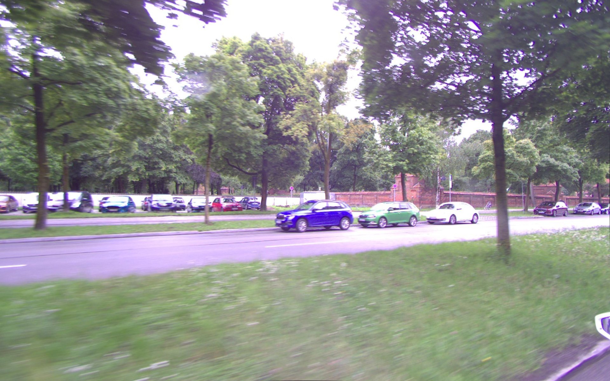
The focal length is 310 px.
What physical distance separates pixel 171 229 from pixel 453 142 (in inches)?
1219

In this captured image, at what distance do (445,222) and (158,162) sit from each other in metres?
37.2

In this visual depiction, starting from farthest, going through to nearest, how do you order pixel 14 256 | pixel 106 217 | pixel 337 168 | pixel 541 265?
pixel 337 168
pixel 106 217
pixel 14 256
pixel 541 265

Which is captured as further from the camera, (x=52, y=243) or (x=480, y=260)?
(x=52, y=243)

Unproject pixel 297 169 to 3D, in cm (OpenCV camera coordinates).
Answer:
(-79, -188, 2566)

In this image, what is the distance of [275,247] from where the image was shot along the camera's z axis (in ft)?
29.6

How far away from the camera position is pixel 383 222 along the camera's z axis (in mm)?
17780

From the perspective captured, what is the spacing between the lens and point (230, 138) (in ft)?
56.4

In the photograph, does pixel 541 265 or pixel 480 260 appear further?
pixel 480 260

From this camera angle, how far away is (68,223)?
45.8 feet

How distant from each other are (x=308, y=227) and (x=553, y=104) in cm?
1134

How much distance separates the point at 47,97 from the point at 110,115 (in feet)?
13.7

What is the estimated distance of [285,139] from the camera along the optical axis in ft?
92.6

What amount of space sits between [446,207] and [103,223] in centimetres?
1967

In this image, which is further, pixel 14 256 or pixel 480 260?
pixel 14 256

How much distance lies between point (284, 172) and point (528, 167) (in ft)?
78.2

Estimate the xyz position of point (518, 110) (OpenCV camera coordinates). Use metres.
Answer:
(5.45, -2.04, 8.08)

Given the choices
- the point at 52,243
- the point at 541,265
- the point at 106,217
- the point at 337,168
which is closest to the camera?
the point at 541,265

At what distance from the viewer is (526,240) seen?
8.68 meters

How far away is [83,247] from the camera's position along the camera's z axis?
29.8 feet

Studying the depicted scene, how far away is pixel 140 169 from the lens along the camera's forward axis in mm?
41810

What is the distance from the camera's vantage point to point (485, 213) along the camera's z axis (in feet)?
96.2

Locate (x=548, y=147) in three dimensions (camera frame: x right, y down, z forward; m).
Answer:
(26.62, -4.86, 34.59)
